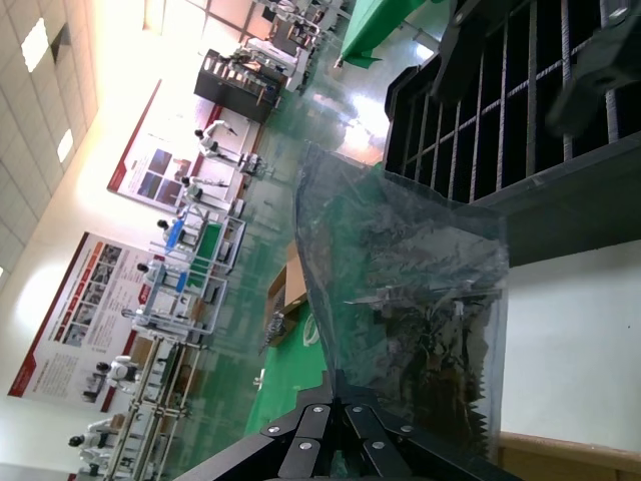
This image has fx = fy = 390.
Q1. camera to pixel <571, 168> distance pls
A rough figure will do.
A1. 35 centimetres

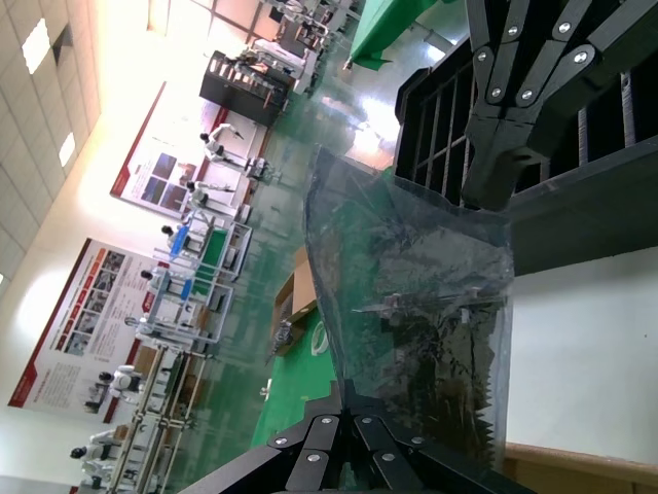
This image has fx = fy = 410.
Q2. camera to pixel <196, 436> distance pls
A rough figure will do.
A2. 560 centimetres

